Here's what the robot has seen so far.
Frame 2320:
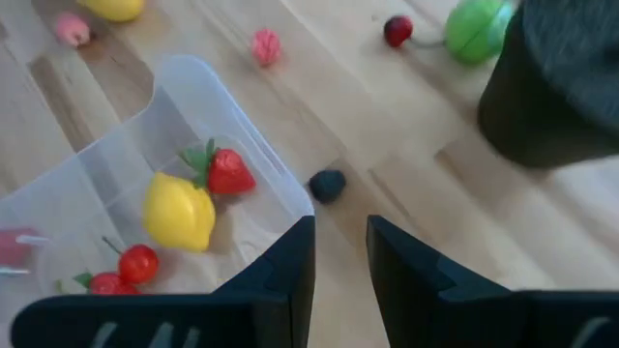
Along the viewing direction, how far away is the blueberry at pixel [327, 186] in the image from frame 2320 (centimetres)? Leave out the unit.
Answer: 23
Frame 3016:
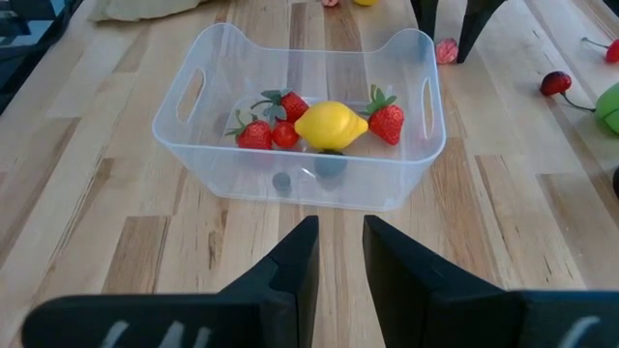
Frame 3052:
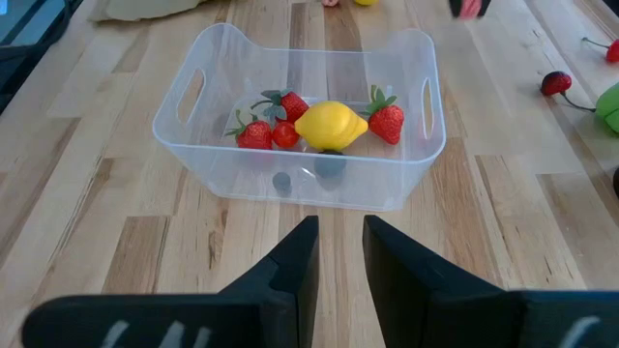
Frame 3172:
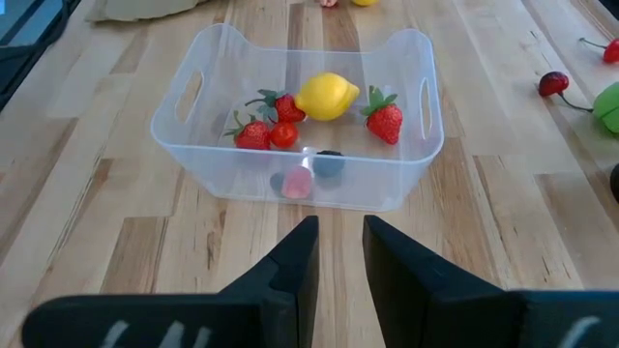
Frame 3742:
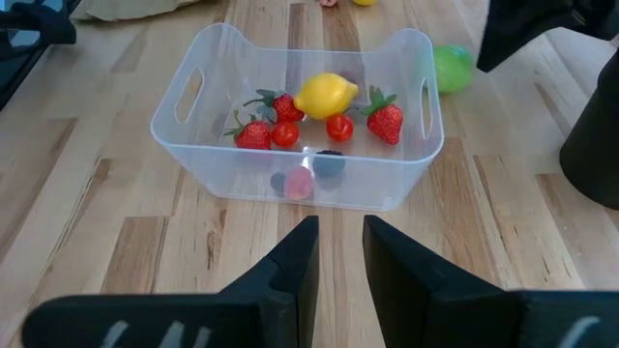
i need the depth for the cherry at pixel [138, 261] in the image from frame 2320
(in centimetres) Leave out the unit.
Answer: 21
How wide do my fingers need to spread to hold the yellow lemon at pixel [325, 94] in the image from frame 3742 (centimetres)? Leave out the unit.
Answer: 4
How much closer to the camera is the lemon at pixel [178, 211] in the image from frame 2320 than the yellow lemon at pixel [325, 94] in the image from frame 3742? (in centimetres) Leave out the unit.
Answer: 8
